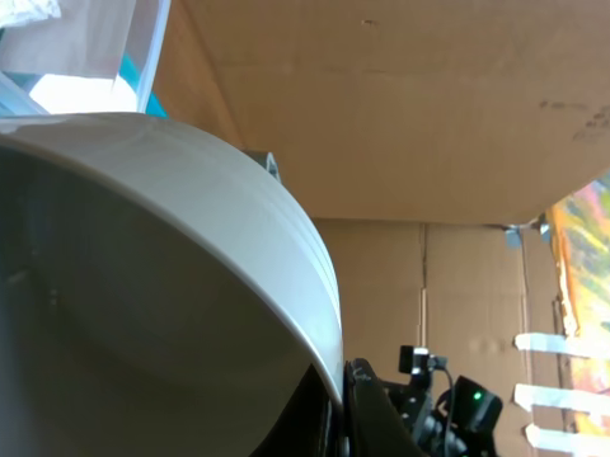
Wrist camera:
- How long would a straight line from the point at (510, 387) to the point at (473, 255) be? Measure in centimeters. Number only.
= 37.9
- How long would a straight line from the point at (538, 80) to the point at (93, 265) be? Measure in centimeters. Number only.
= 64.8
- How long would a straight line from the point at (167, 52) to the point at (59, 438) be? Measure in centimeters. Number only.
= 42.8
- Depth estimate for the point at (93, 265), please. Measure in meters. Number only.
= 0.135
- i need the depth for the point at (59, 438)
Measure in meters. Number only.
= 0.123
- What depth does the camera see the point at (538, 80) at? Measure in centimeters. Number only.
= 58.0
